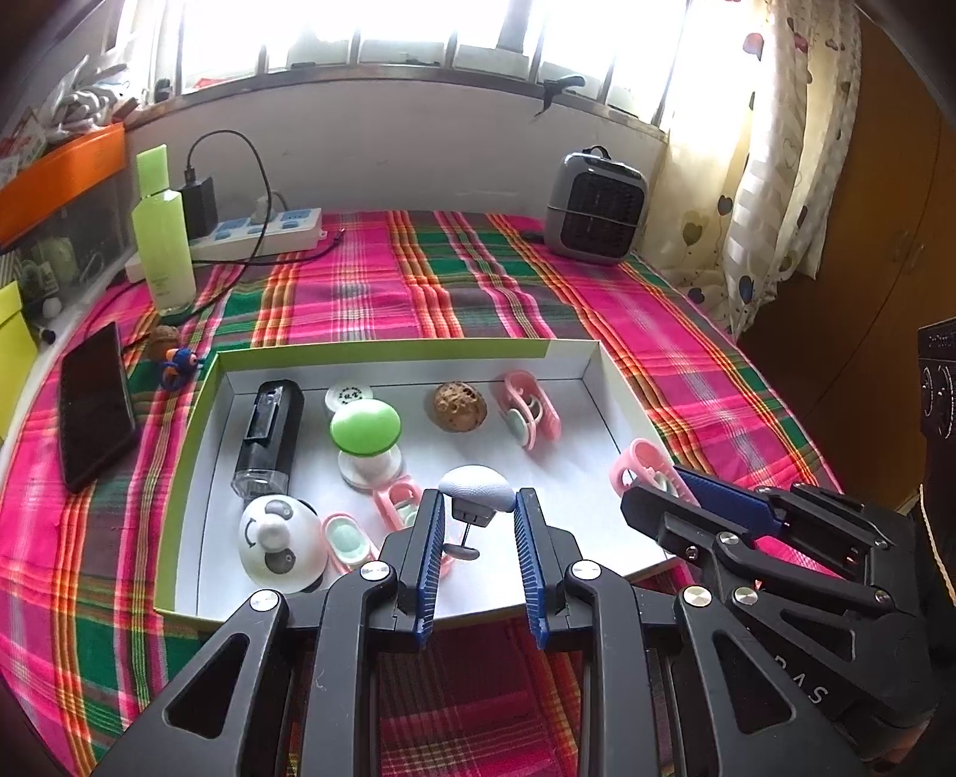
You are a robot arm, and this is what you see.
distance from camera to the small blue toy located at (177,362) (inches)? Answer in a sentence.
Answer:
Looking through the camera, the small blue toy located at (177,362) is about 7.3 inches away.
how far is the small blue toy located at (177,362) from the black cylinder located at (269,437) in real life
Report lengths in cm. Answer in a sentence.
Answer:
A string stretched from the black cylinder located at (269,437) to the small blue toy located at (177,362) would measure 11.5 centimetres.
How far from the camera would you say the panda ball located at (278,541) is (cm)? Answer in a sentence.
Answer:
The panda ball located at (278,541) is at a depth of 12.6 centimetres.
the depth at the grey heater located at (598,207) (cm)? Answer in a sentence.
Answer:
The distance from the camera to the grey heater located at (598,207) is 36.3 centimetres.
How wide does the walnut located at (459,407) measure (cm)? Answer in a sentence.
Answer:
Side to side, the width of the walnut located at (459,407) is about 3.1 centimetres.
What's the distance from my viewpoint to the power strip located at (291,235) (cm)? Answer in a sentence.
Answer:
The camera sees the power strip located at (291,235) at a depth of 32.2 centimetres.
